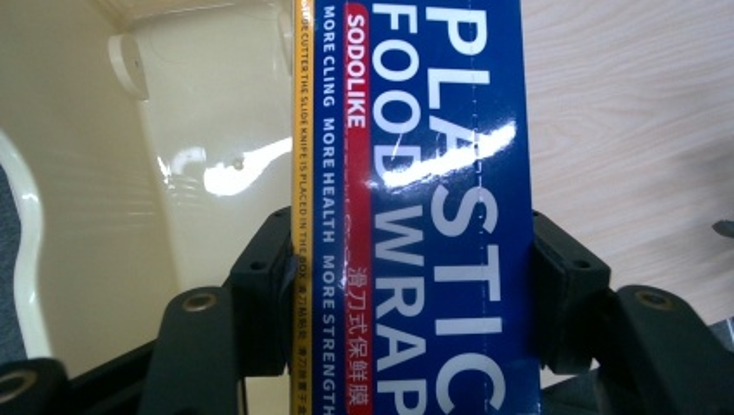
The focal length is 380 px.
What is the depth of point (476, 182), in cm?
8.5
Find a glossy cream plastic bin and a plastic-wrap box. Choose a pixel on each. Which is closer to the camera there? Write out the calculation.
Glossy cream plastic bin: at (146, 130), depth ≈ 31.6 cm
Plastic-wrap box: at (414, 213), depth ≈ 8.4 cm
Depths: 8.4 < 31.6
Closer to the camera: plastic-wrap box
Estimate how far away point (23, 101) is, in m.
0.195
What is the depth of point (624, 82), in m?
0.390
